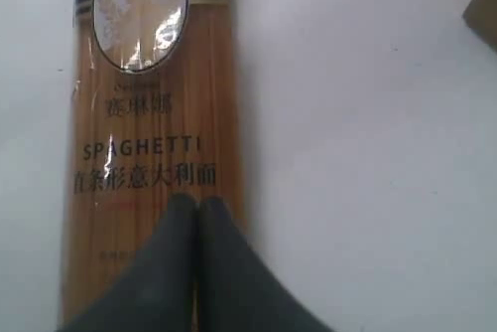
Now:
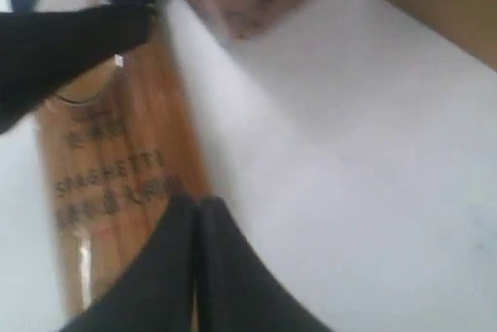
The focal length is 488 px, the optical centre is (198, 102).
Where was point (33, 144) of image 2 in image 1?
[68, 101]
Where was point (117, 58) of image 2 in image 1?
[176, 33]
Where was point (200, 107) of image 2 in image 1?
[248, 103]
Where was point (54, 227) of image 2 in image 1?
[74, 188]
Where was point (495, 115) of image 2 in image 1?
out of view
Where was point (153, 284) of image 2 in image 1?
on the gripper
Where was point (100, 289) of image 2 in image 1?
[108, 263]
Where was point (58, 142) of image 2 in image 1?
[97, 104]
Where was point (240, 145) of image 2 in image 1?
[282, 151]
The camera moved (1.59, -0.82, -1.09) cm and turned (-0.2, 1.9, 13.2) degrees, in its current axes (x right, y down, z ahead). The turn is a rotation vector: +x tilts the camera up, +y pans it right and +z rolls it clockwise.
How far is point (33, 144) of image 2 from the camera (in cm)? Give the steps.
Same point in image 1: (68, 101)
Lens distortion: small
With the camera's turn undone = (68, 101) rotated by (0.2, -1.9, -13.2) degrees = (54, 131)
Shift in x = 54 - 33 = 21 px
Pixels from centre = 54 - 198 = -144 px
Depth = (focal length · move right - pixels from centre · move ahead) / shift = (488 · 1.59 - (-144) · (-1.09)) / 21 = (775.92 - 156.96) / 21 = 618.96 / 21 = 29.5 cm
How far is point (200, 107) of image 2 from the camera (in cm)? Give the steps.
Same point in image 1: (248, 103)
Lens distortion: small
With the camera's turn undone = (248, 103) rotated by (0.2, -1.9, -13.2) degrees = (231, 92)
Shift in x = 231 - 200 = 31 px
Pixels from centre = 231 - 198 = 33 px
Depth = (focal length · move right - pixels from centre · move ahead) / shift = (488 · 1.59 - 33 · (-1.09)) / 31 = (775.92 - (-35.97)) / 31 = 811.89 / 31 = 26.2 cm
